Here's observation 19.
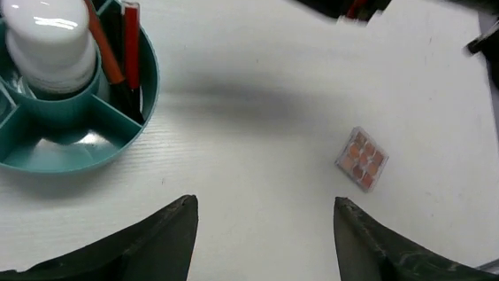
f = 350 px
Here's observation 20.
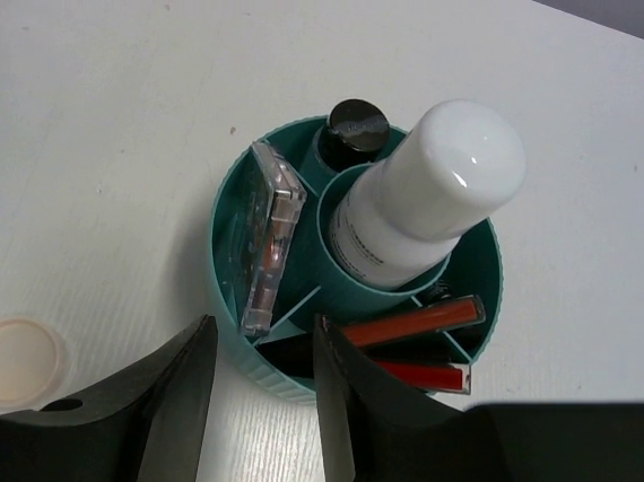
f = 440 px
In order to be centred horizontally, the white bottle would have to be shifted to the left.
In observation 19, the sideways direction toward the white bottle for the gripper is left.
